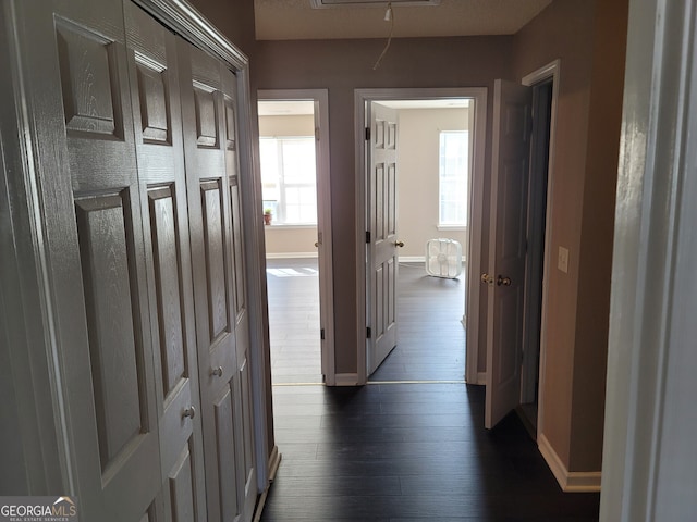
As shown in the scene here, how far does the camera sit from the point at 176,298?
1.40 metres

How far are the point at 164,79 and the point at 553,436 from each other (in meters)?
2.54

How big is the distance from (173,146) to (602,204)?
1855 millimetres

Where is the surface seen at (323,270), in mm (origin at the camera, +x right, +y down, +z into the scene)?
(-174, 66, 3684)

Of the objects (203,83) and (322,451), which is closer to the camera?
(203,83)

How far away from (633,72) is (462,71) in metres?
2.97

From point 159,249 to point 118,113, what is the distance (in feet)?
1.16

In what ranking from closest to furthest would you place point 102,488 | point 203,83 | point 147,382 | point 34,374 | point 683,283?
point 683,283 → point 34,374 → point 102,488 → point 147,382 → point 203,83

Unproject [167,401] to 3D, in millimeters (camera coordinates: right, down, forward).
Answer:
(-462, 359, 1320)

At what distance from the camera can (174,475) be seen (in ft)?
4.46

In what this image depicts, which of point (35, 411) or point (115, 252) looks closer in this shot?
point (35, 411)

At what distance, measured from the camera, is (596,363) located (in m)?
2.47

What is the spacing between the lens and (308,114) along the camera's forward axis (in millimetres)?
8641

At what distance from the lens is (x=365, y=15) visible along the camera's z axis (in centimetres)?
285

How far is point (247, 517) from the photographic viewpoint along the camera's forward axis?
7.29 feet

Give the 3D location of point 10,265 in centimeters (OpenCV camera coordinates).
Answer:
(-47, 1, 71)

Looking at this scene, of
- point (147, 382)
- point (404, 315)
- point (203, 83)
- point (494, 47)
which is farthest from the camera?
point (404, 315)

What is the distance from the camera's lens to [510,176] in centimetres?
296

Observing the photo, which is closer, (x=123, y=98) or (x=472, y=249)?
(x=123, y=98)

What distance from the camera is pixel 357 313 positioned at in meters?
3.73

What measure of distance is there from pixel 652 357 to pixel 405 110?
25.7 ft

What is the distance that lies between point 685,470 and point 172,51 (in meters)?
1.43

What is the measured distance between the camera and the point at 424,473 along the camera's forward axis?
8.86 ft
